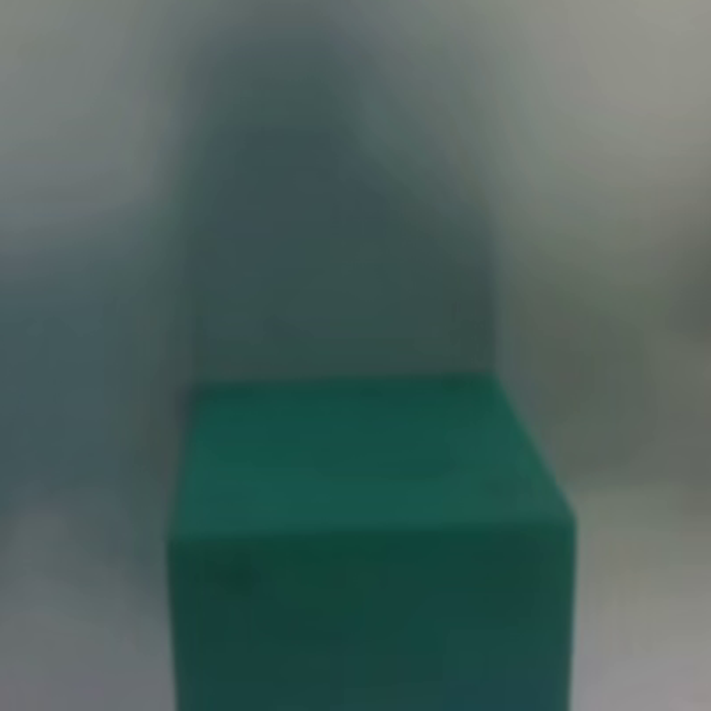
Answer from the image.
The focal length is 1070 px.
The distance from the camera to the teal-green cube is 4.0 inches.
